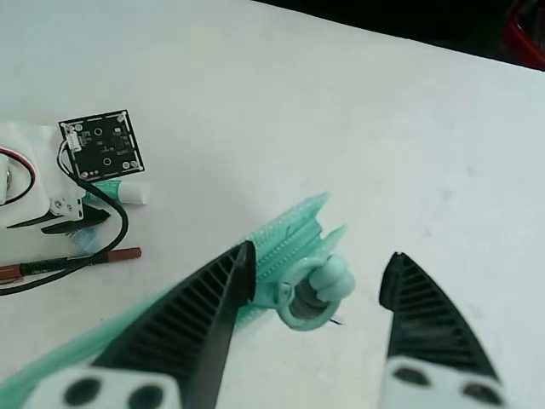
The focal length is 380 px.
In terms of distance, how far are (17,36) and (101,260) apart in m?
0.23

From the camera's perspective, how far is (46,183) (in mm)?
308

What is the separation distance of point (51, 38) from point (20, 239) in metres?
0.18

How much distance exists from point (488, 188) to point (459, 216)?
1.33 inches

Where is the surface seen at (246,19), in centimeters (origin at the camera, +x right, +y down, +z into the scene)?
(-3.2, -16.7, 34.7)

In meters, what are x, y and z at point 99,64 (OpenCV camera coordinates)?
(-0.162, -0.125, 0.343)

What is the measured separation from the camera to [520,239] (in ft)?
1.01

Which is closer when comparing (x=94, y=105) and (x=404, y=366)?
(x=404, y=366)

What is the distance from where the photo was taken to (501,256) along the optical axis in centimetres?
30.7

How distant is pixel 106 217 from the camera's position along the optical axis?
0.32 meters

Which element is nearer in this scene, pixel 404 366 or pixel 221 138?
pixel 404 366

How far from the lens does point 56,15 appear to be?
1.161ft

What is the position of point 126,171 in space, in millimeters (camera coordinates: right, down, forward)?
(-131, -28, 325)

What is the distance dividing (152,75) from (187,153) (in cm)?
7.9

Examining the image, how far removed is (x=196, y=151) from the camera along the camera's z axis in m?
0.33

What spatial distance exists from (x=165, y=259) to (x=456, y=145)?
257mm

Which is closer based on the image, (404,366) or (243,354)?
(404,366)

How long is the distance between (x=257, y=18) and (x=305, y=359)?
0.964 feet

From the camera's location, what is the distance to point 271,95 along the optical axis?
0.33m

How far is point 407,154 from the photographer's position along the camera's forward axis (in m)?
0.32

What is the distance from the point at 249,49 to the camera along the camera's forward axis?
342 millimetres
